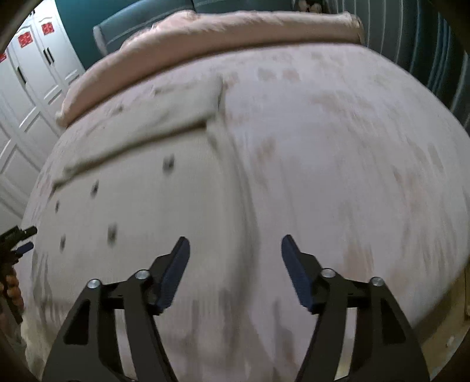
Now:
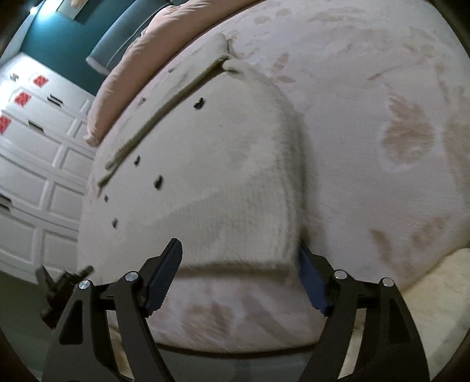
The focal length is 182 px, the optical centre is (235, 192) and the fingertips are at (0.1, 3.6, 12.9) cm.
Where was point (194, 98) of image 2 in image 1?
[164, 150]
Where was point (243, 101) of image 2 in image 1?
[211, 191]
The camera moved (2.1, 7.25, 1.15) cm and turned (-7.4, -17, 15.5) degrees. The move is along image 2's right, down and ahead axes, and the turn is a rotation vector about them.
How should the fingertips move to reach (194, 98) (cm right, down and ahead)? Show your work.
Match in image 1: (164, 150)
Lens distortion: too large to triangulate
Depth by eye: about 24.8 cm
Right of the camera: about -6.4 cm
Down from the camera: about -14.5 cm
Offset = (right, down, depth) - fingertips = (-6.4, -14.5, 24.8) - (0.1, 3.6, 12.9) = (-6.5, -18.1, 11.9) cm
If I closed now, would that point be between the fingertips? no
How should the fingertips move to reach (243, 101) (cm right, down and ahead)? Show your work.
Match in image 1: (211, 191)
Lens distortion: too large to triangulate
Depth by eye: about 17.2 cm
Right of the camera: about 0.8 cm
Down from the camera: about -9.5 cm
Offset = (right, down, depth) - fingertips = (0.8, -9.5, 17.2) - (0.1, 3.6, 12.9) = (0.7, -13.1, 4.3) cm
If I closed now, would that point be between the fingertips? no
